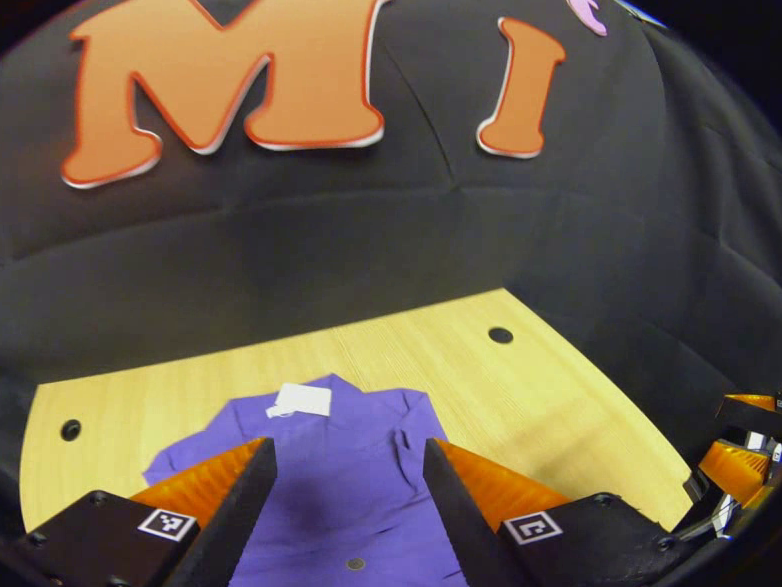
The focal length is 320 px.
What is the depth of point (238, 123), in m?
0.27
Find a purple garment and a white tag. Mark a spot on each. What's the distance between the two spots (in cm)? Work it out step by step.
Purple garment: at (354, 510), depth ≈ 34.0 cm
White tag: at (302, 400), depth ≈ 49.9 cm
Offset across the image ≈ 15.2 cm
Depth offset = 49.9 - 34.0 = 15.9 cm
Distance = √(offset across the image² + depth offset²) = √(15.2² + 15.9²) = 22.0 cm
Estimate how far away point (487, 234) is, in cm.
53.7
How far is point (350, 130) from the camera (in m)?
0.32
